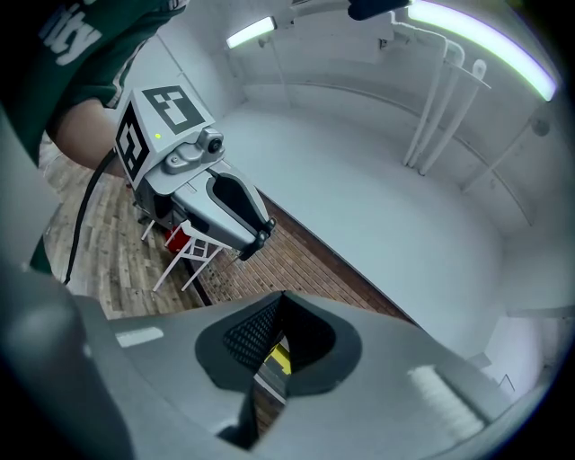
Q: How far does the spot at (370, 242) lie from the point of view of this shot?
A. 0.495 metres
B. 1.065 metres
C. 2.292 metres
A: B. 1.065 metres
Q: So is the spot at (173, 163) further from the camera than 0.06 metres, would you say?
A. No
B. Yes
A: B. Yes
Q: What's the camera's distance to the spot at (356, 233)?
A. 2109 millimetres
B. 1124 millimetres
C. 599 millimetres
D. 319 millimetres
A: B. 1124 millimetres
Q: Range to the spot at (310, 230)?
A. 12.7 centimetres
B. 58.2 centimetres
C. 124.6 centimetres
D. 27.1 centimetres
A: C. 124.6 centimetres
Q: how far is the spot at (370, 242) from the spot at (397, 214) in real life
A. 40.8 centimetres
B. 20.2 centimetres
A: A. 40.8 centimetres
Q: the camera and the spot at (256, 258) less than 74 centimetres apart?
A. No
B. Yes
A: A. No
